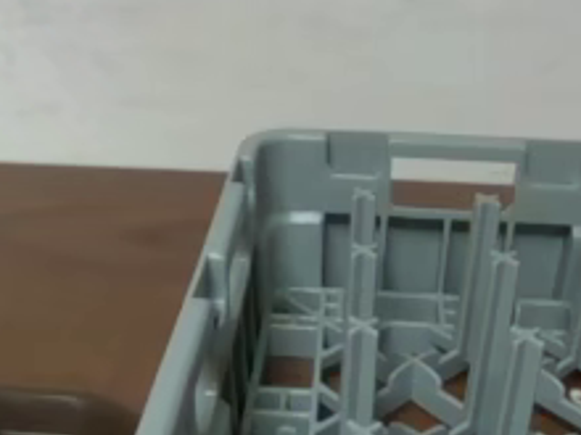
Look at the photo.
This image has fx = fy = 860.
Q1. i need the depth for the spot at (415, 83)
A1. 0.583 meters

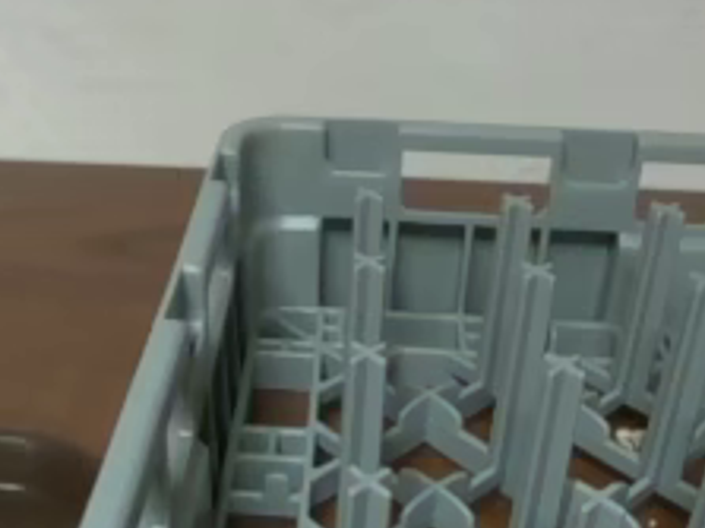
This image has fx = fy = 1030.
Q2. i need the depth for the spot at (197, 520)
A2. 0.287 meters

